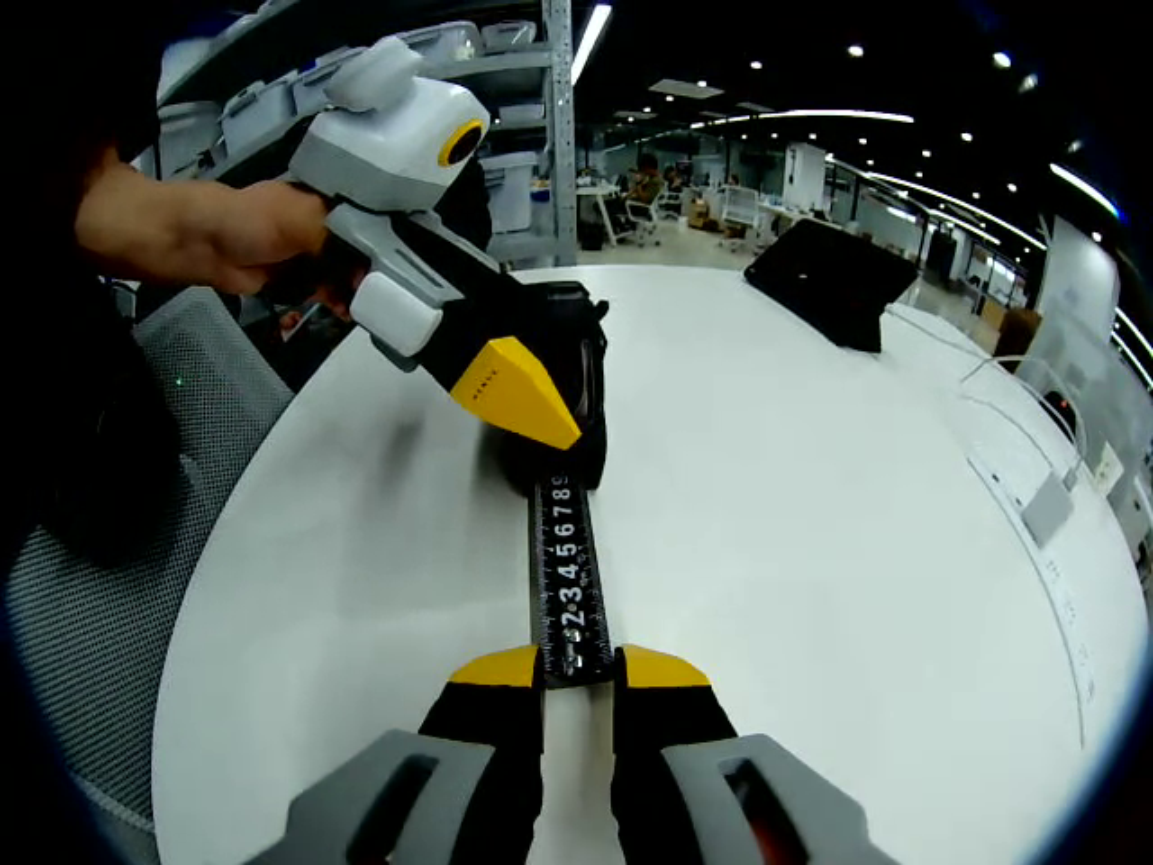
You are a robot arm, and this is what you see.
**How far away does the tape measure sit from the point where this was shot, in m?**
0.114 meters

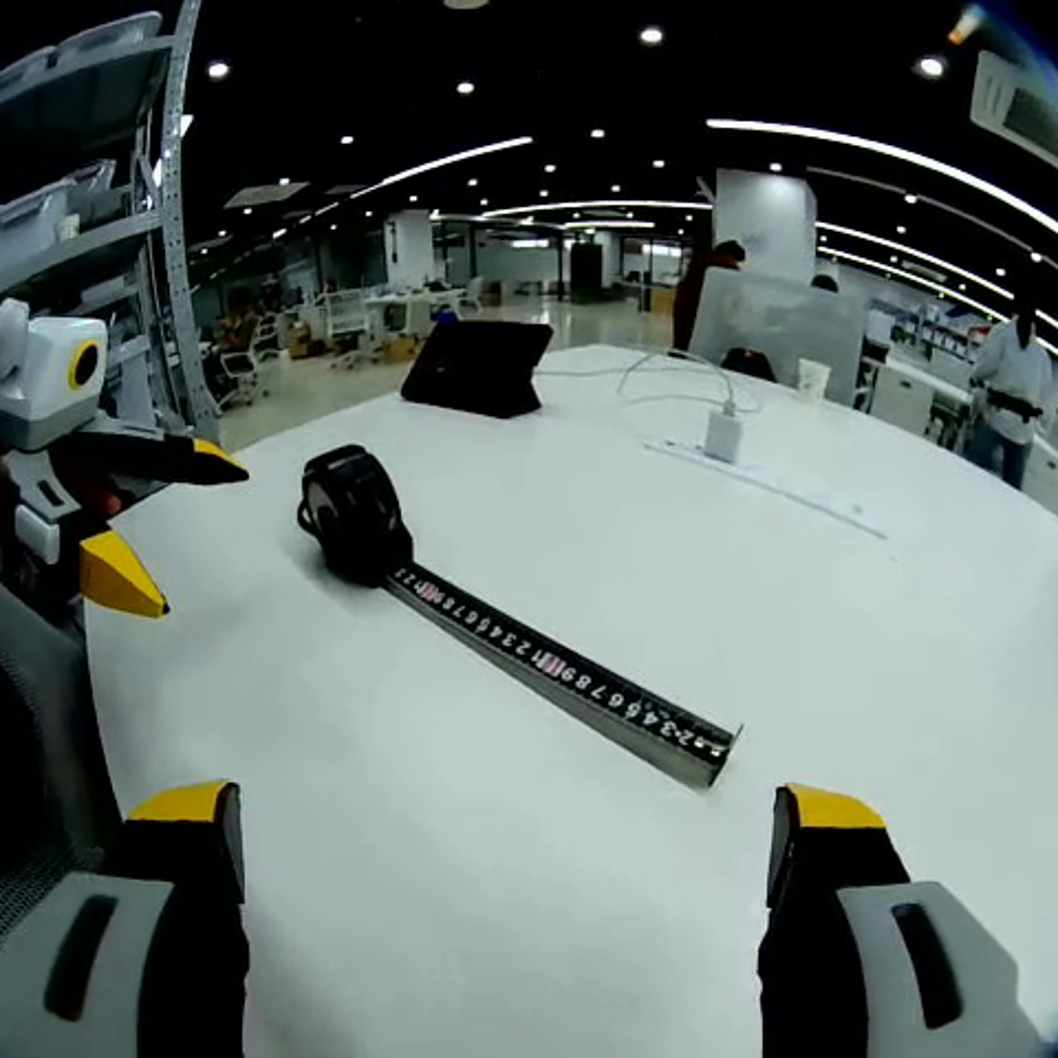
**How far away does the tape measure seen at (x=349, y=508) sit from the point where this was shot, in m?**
0.287 meters

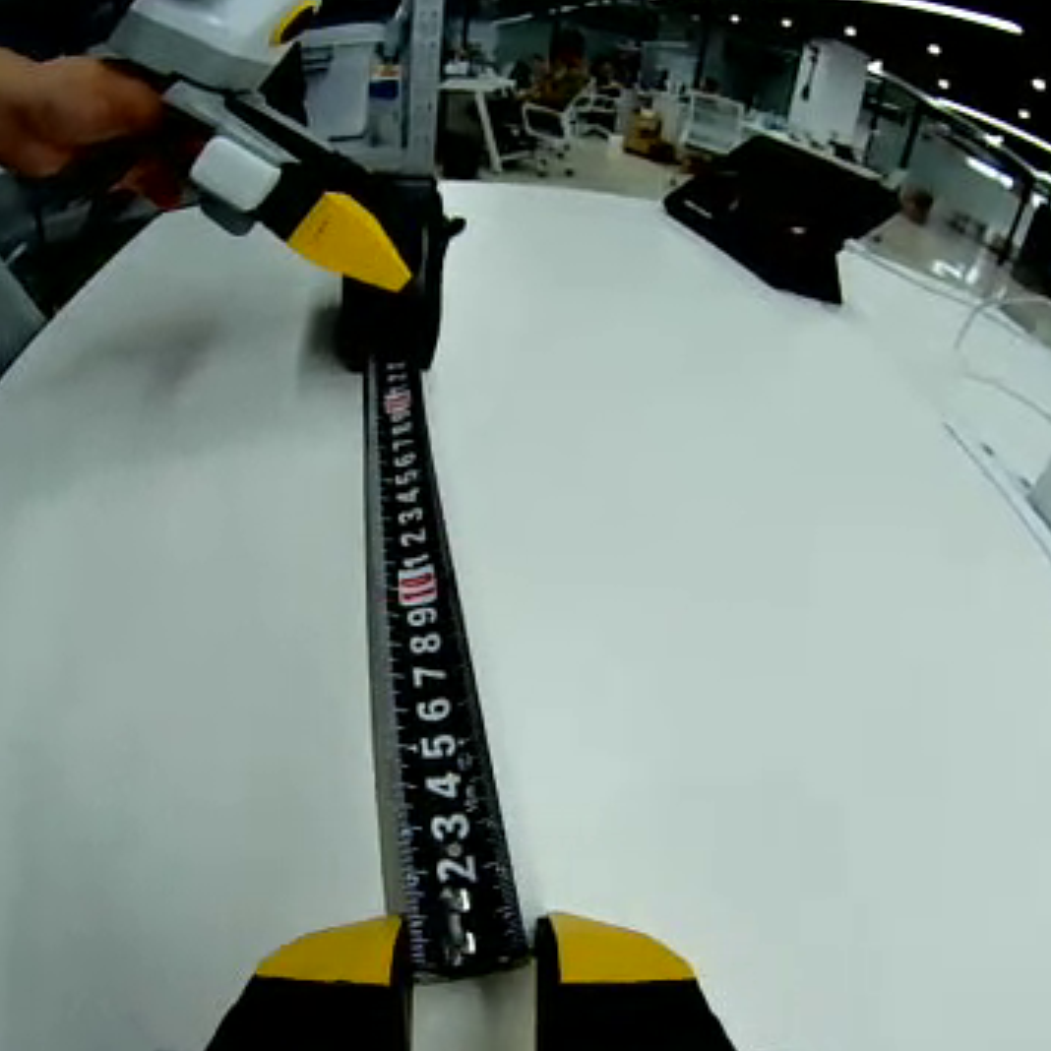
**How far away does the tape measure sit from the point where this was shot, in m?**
0.110 meters

